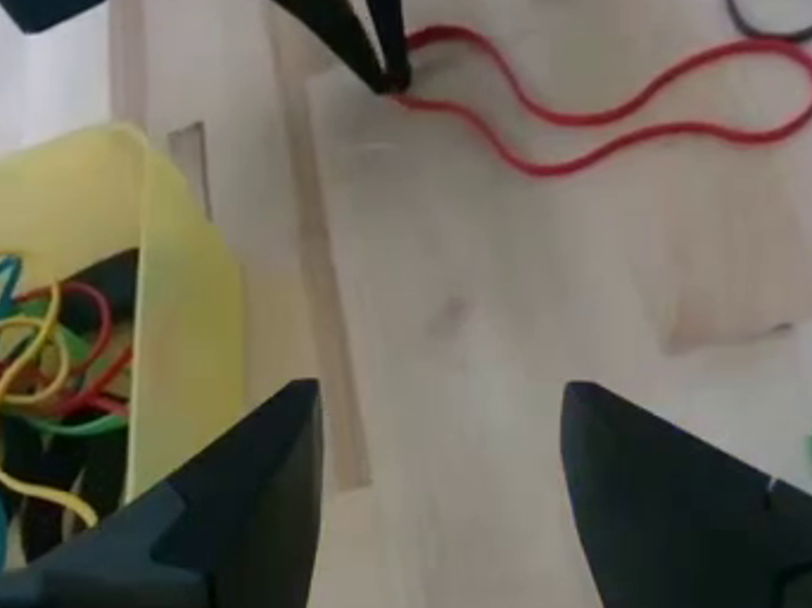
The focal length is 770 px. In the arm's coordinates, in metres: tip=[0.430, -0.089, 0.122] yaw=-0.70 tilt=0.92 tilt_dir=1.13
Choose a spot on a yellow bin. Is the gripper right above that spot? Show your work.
Yellow bin: pixel (86, 198)
Spot straight below the gripper: (547, 555)
Offset right in the picture ≈ -0.127 m
Offset up in the picture ≈ 0.107 m
Picture right, in the arm's axes = (cos(yaw), sin(yaw)) = (cos(-0.70), sin(-0.70)) = (0.765, -0.644)
Picture up, in the arm's axes = (-sin(yaw), cos(yaw)) = (0.644, 0.765)
Move = offset right · picture right + offset up · picture up = -0.127 · (0.765, -0.644) + 0.107 · (0.644, 0.765) = (-0.028, 0.164) m
New position = tip + move = (0.430, -0.089) + (-0.028, 0.164) = (0.402, 0.075) m
Length of the move = √((-0.028)² + 0.164²) = 0.166 m
Lined up (within 0.02 m)? 0.166 ≥ 0.02, so no
